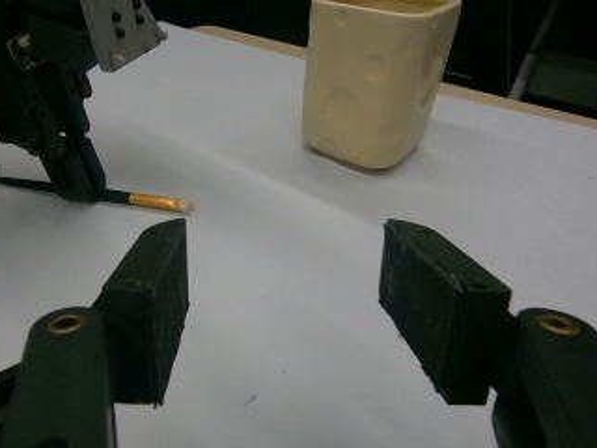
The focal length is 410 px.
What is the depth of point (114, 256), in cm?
23.4
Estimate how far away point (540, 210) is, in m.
0.269
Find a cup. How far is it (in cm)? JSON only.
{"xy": [379, 45], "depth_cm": 24.4}
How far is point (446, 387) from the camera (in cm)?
7.6
